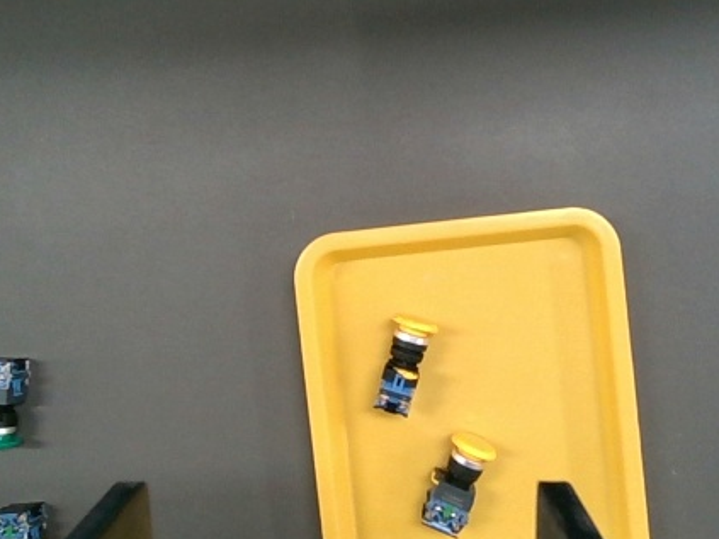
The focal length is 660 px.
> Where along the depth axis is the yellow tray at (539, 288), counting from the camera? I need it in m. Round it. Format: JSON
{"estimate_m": 0.56}
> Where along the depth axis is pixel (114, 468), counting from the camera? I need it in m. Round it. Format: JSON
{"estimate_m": 0.60}
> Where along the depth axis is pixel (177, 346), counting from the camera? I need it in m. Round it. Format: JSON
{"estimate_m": 0.59}
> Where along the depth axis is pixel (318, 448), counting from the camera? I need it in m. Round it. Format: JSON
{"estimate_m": 0.55}
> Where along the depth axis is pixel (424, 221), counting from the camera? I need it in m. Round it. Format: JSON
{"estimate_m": 0.57}
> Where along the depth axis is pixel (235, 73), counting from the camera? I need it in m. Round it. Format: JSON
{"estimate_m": 0.58}
